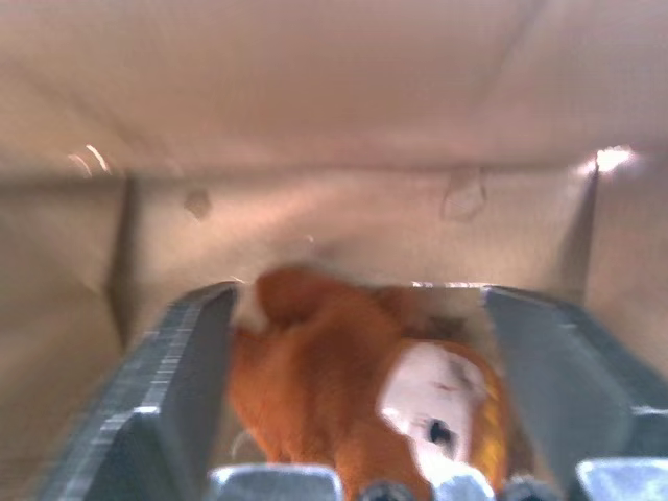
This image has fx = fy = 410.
<question>From the camera's point of view, how much farther is the spot at pixel (296, 384) than the spot at pixel (116, 420)?</question>
<answer>6.9 cm</answer>
<question>What's the as-the-crow-flies distance from the spot at pixel (296, 384) to the spot at pixel (359, 375)?</question>
<answer>2.0 cm</answer>
<question>Camera-to-spot at pixel (359, 375) range?</question>
<answer>12.8 cm</answer>
<question>camera to the spot at pixel (570, 350) distance pls</question>
<answer>7.6 cm</answer>
